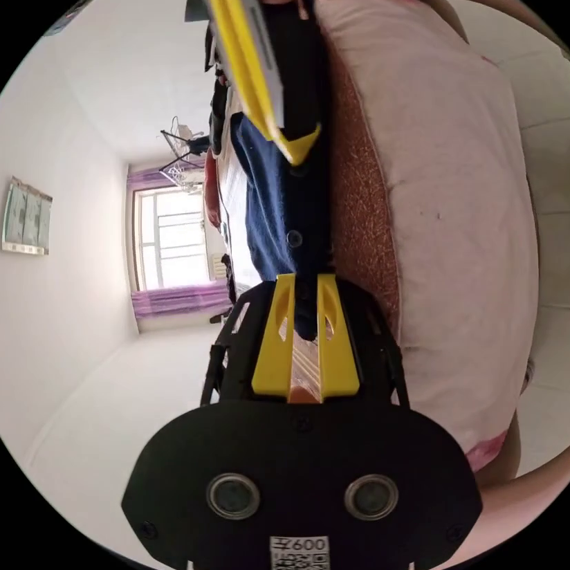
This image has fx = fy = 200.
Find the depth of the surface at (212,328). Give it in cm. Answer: approx. 474.7 cm
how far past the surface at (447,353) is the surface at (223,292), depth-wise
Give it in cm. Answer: approx. 471.6 cm
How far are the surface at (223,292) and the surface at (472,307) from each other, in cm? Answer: approx. 502.0 cm
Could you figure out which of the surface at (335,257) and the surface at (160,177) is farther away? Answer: the surface at (160,177)
